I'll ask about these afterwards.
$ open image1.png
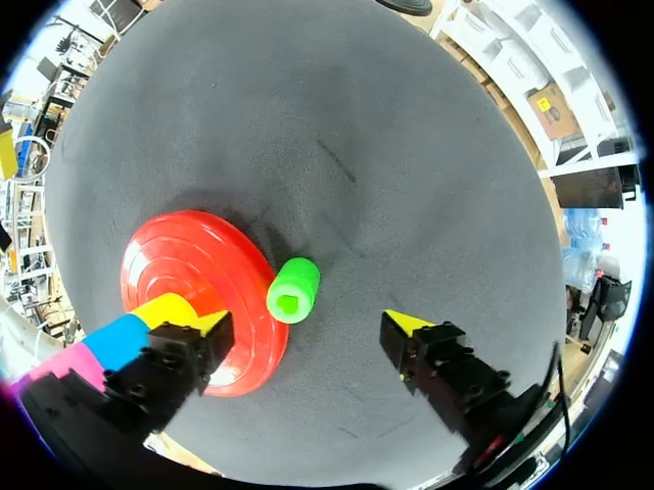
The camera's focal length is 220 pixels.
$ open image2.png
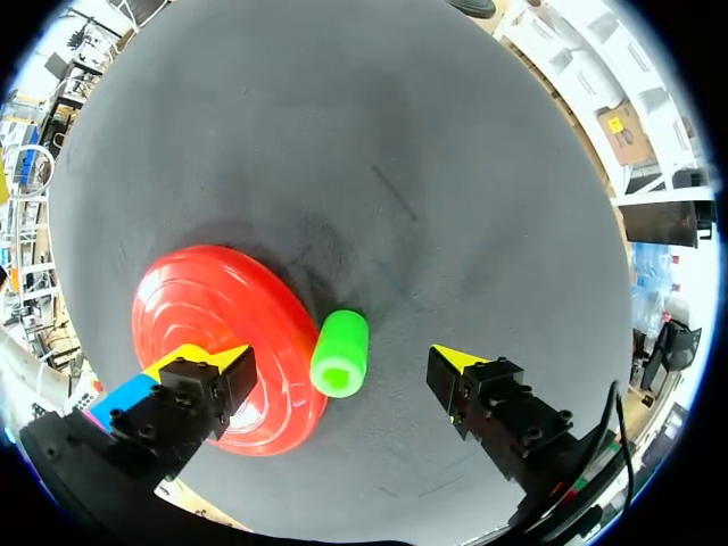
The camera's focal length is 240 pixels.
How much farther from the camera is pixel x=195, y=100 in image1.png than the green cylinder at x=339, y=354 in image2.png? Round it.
5 centimeters

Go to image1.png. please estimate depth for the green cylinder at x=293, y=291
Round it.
10 centimeters

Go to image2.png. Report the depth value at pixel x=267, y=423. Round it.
13 centimeters

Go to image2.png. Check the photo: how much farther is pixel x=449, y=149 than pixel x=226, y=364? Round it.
4 centimeters

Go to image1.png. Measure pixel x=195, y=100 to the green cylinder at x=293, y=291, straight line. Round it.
19 centimeters

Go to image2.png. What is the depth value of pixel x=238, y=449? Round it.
14 centimeters

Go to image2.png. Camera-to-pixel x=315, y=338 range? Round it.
14 centimeters

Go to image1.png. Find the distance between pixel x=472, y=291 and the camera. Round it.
14 centimeters

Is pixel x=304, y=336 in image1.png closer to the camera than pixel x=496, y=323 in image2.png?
nope

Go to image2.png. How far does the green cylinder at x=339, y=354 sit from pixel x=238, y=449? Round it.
15 centimeters

